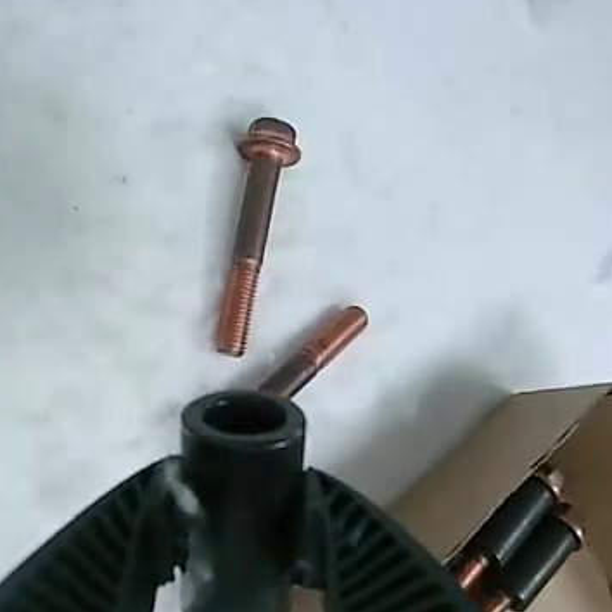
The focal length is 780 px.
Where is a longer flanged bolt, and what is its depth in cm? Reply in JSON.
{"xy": [270, 149], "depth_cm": 27.6}
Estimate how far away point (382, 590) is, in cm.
10.4
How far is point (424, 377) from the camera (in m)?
0.307
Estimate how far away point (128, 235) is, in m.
0.260
